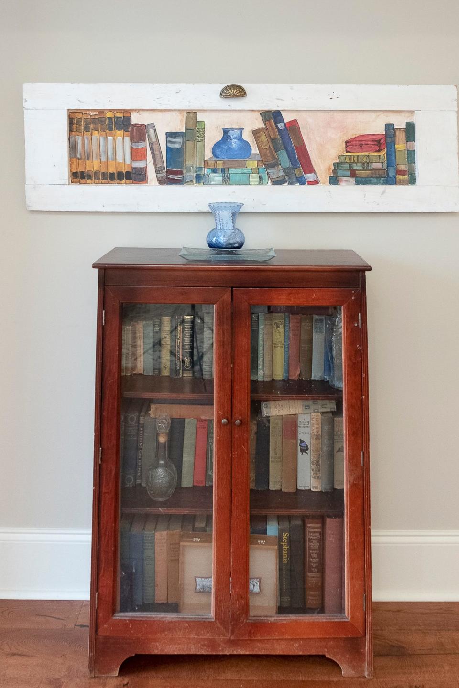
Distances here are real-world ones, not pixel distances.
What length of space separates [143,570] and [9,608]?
0.68 metres

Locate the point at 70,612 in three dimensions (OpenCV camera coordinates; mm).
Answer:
(-577, 978, 1984)

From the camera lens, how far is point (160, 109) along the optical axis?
6.50ft

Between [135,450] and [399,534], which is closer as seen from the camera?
[135,450]

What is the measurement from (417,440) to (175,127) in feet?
4.86

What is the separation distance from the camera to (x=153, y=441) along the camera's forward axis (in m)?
1.70

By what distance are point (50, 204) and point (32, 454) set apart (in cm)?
95

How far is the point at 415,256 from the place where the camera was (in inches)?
80.8

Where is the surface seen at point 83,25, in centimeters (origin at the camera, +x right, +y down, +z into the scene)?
(-53, -116, 199)

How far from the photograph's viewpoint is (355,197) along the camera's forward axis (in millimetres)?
2012

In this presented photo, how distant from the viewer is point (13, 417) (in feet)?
6.83

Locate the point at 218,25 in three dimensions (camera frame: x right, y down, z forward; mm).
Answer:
(-39, -1159, 1982)

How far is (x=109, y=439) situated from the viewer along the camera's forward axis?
5.45ft

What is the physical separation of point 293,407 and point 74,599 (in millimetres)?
1159

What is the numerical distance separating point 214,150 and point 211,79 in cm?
26

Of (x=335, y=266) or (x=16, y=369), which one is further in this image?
(x=16, y=369)

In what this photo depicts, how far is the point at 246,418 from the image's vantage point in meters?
1.67

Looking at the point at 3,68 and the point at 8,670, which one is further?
the point at 3,68

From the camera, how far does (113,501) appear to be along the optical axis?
5.45 ft

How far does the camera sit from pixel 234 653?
1704 millimetres

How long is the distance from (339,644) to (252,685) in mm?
292
